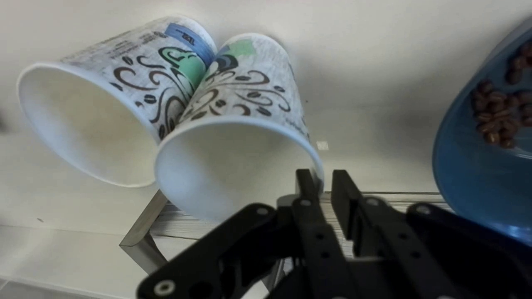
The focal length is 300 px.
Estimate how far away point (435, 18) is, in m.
0.190
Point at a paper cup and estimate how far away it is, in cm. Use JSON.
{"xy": [126, 74], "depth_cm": 16.1}
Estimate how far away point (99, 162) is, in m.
0.207
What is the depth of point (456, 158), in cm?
21.7
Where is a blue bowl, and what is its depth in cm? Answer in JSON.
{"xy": [483, 171], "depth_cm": 22.9}
